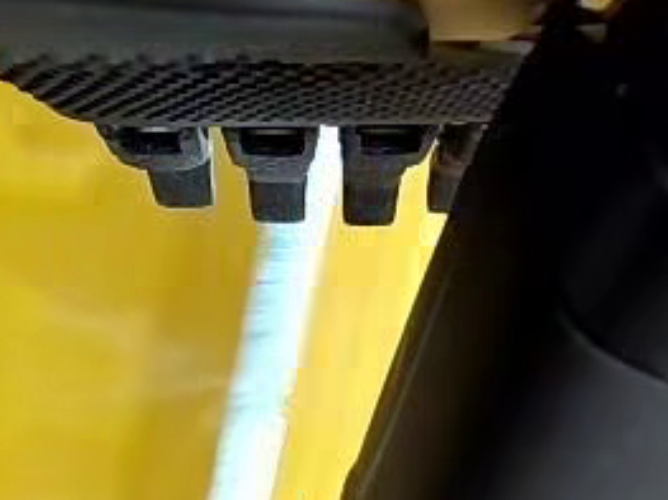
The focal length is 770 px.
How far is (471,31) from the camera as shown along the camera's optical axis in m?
0.069

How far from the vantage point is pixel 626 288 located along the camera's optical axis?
0.060m

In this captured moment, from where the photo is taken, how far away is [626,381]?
63mm

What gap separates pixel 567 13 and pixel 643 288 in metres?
0.023

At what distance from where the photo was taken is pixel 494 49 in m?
0.080

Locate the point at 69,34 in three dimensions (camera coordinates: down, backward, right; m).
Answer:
(-0.019, -0.071, -0.024)

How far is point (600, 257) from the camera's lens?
6.1 cm

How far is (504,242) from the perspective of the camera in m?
0.067

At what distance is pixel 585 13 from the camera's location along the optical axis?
0.063 metres

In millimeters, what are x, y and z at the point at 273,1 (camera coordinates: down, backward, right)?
(-20, -64, -5)

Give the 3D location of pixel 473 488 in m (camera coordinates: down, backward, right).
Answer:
(0.023, -0.073, 0.013)

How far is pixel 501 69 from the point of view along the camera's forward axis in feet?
0.285

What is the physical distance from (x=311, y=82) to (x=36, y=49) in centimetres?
3.2

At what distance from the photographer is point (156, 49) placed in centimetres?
7.5
